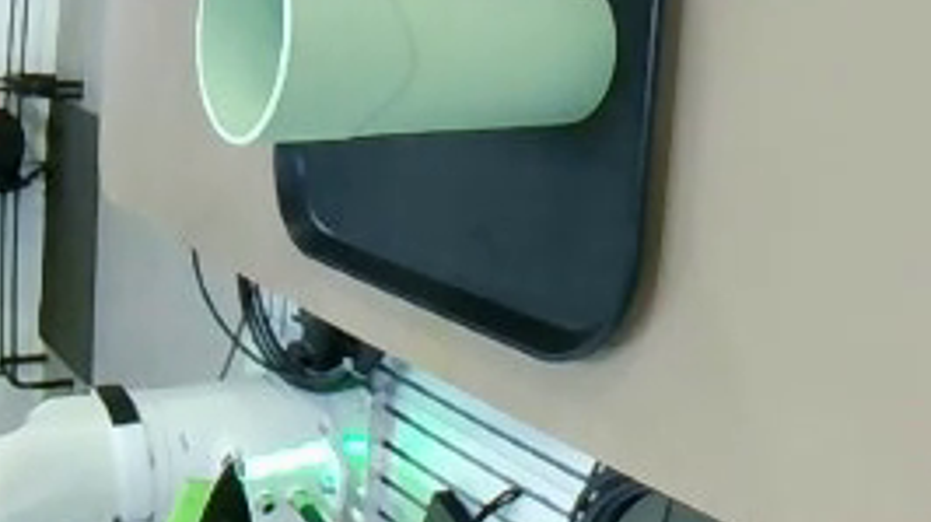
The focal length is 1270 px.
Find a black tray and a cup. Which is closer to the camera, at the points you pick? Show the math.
Black tray: at (509, 232), depth ~ 59.8 cm
Cup: at (337, 33), depth ~ 44.2 cm
Compare the depths: 44.2 < 59.8
Closer to the camera: cup
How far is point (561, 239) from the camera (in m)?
0.566
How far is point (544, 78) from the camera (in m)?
0.515
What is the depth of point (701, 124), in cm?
49.8
